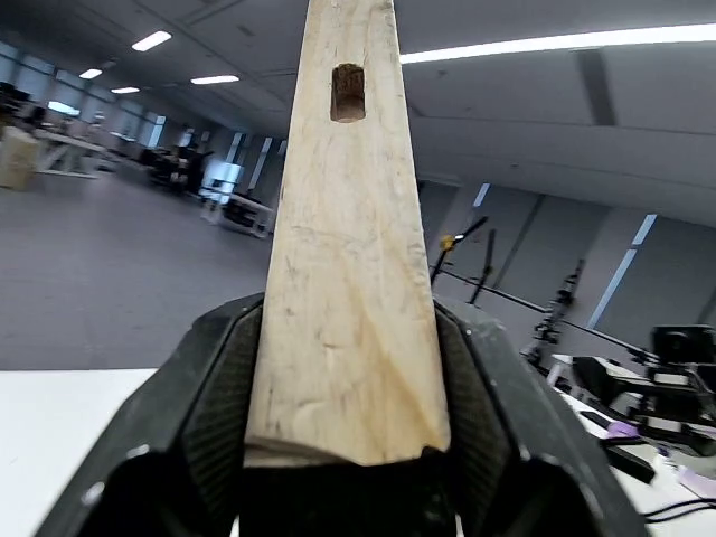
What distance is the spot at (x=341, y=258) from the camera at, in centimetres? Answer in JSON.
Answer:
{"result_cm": 8.0}
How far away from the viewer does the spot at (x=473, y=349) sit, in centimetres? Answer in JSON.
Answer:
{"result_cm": 6.2}
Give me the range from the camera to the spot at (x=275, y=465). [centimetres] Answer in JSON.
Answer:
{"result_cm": 6.3}
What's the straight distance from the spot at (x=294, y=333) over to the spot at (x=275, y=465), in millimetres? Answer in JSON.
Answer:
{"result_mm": 25}
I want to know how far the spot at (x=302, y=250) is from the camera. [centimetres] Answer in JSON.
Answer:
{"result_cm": 8.2}
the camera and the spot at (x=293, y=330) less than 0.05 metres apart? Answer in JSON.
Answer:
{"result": false}
